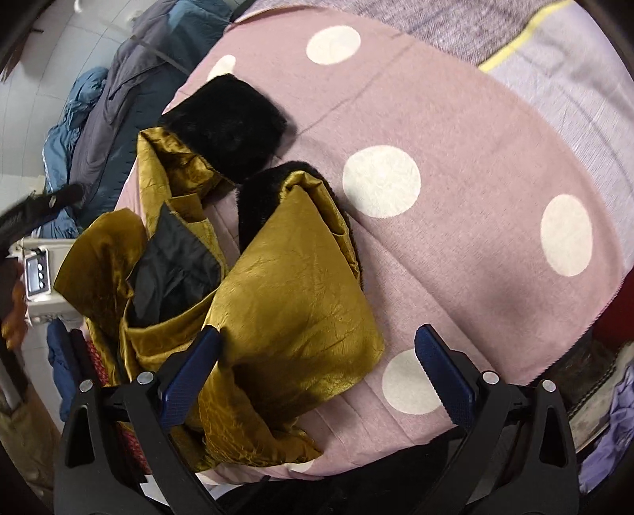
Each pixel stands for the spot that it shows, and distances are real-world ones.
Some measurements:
[INFO] direct distance pixel column 486, row 150–pixel column 518, row 273: 3.5 in
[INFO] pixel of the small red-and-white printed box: Not visible
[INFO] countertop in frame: No
[INFO] pixel of the pink dotted sheet: column 475, row 138
